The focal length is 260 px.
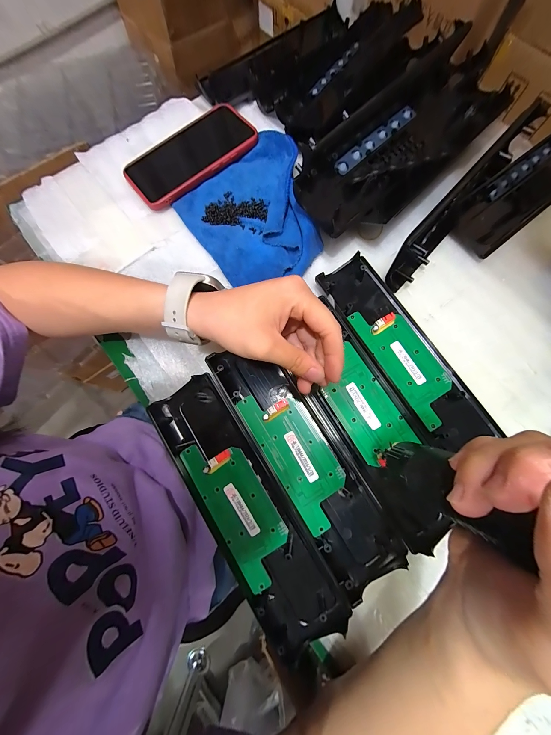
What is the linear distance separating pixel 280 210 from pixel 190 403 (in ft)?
0.764

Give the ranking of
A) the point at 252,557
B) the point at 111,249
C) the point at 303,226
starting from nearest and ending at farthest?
the point at 252,557
the point at 303,226
the point at 111,249

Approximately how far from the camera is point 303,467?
24.6 cm

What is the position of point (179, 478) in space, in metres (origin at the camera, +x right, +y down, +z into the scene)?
(-0.128, 0.147, 0.350)

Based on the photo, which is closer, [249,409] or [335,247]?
[249,409]

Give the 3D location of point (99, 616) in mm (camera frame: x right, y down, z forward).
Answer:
(-119, 168, 178)

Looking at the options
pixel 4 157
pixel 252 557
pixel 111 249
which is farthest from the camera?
pixel 4 157

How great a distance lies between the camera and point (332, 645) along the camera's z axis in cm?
22.7

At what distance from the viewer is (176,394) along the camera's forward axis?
270 mm

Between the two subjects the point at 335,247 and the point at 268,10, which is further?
the point at 268,10

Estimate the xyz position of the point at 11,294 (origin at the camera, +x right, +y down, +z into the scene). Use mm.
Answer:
(-236, -66, 236)

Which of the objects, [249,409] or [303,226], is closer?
[249,409]

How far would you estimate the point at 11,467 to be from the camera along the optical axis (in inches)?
7.85

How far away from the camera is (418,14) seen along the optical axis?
0.349 meters

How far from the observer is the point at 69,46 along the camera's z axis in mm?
1046

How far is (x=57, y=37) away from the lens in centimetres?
102.7

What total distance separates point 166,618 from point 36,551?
0.411 feet

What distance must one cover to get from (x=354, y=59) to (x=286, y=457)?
0.487 m

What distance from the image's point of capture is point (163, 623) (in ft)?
0.738

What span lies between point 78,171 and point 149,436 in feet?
1.185

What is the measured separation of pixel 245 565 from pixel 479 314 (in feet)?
1.144

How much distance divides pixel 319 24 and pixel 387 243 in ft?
1.199

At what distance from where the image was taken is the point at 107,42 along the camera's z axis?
3.502 ft
